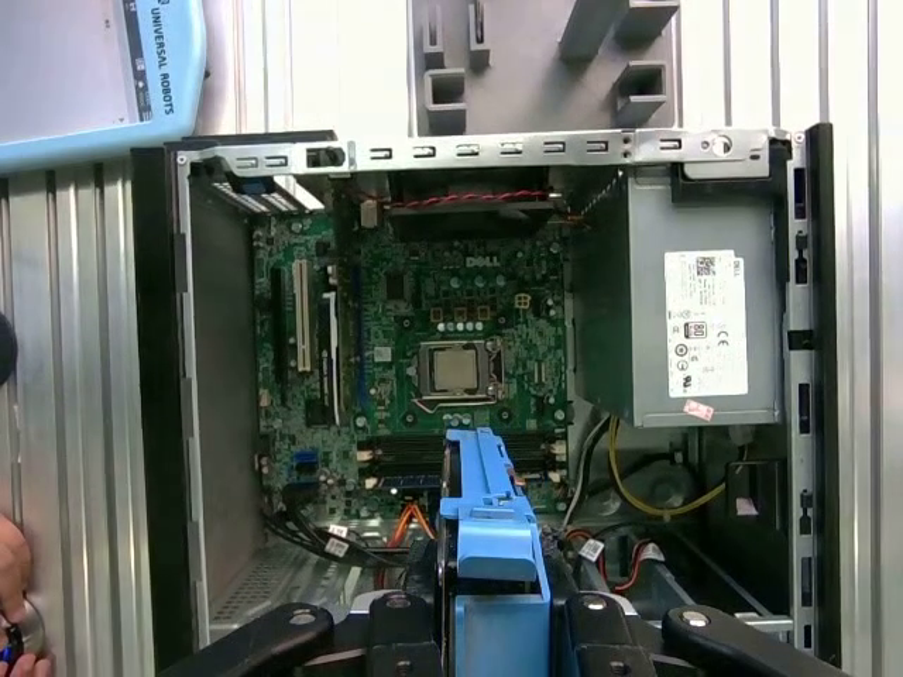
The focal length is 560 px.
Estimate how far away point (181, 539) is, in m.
0.286
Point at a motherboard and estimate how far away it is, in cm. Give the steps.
Location: (392, 339)
Opposite edges: (258, 366), (565, 360)
Size in pixels = √((565 − 258)² + (366 − 360)²) = 307 px
Actual size ≈ 24.2 cm
Distance from the camera = focal length × actual size / size in pixels = 560 × 24.2 / 307 = 44.1 cm
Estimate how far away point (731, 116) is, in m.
0.449
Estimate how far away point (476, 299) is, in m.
0.438
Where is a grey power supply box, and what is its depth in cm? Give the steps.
Location: (679, 320)
Opposite edges: (674, 199), (680, 425)
Size in pixels = √((680 − 674)² + (425 − 199)²) = 226 px
Actual size ≈ 12.1 cm
Distance from the camera = focal length × actual size / size in pixels = 560 × 12.1 / 226 = 30.0 cm
